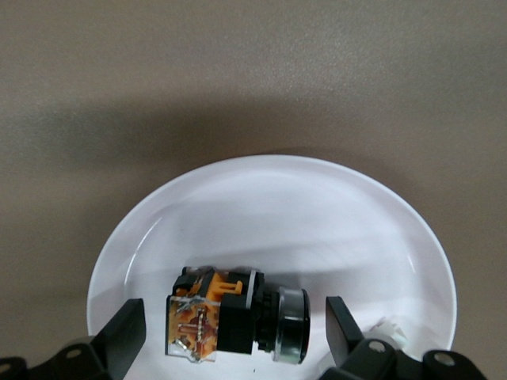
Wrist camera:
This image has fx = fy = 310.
[INFO] gripper lateral delta to the orange switch seen at (226, 317): left 3 mm
